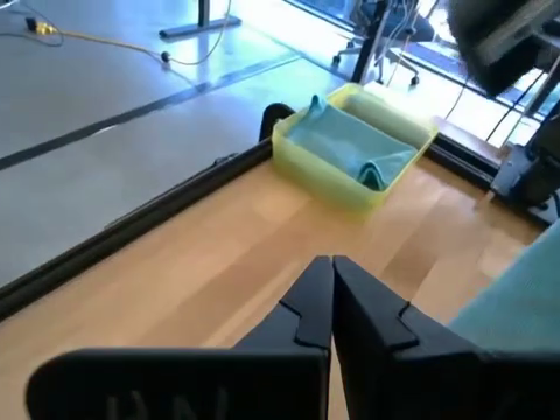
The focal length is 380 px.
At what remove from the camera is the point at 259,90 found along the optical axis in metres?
2.456

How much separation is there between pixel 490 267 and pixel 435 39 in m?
2.945

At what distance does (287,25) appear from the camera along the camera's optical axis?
3.320 meters

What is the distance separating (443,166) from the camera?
0.671 m

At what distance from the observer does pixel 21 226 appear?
1.413 m

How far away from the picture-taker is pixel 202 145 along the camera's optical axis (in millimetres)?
1954

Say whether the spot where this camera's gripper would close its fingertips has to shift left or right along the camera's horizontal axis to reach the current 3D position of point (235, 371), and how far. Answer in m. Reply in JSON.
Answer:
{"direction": "left", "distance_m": 0.018}

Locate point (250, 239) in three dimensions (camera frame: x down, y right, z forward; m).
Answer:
(0.038, -0.037, 0.477)

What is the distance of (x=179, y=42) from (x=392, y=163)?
8.497 ft

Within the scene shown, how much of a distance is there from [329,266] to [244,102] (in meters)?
2.344

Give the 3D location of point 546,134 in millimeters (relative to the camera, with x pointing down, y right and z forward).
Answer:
(-113, 399, 546)

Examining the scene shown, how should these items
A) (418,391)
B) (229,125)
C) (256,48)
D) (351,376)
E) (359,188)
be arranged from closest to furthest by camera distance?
(418,391) < (351,376) < (359,188) < (229,125) < (256,48)

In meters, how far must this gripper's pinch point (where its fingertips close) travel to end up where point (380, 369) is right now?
0.048

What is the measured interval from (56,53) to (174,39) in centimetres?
78.5

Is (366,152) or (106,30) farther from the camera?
(106,30)

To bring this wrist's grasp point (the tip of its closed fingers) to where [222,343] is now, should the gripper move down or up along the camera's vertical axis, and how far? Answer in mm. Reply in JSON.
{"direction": "down", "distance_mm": 114}

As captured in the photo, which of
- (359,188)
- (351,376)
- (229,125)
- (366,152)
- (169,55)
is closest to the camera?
(351,376)

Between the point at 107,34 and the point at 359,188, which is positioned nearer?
the point at 359,188

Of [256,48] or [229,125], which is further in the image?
[256,48]

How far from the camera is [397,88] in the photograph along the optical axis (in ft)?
9.313

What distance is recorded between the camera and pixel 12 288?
0.367 m

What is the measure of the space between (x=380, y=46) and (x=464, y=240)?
240.9cm

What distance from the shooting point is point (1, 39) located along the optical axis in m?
2.298

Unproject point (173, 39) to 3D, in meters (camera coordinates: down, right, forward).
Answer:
(-1.228, -0.765, 2.742)

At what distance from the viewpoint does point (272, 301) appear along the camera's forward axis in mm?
423

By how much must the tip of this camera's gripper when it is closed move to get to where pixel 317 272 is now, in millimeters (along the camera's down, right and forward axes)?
(-5, -5, -16)

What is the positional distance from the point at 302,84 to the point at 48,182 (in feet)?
5.613
